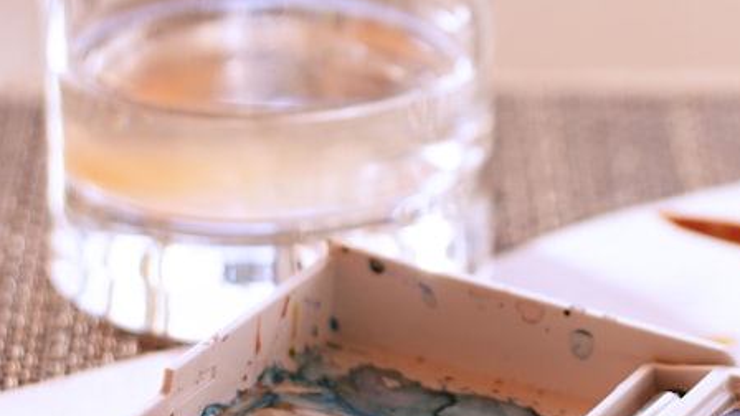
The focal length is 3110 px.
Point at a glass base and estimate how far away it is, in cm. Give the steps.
Location: (230, 268)
Edges: (55, 288), (488, 238)
Apparent span = √((488 − 55)² + (288 − 238)²) = 436 px
True span ≈ 6.9 cm
Distance = focal length × true span ÷ apparent span = 3110 × 6.9 ÷ 436 = 49.2 cm
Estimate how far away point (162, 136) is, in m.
0.489
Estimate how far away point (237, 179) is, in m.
0.488
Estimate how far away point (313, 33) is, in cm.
52.9
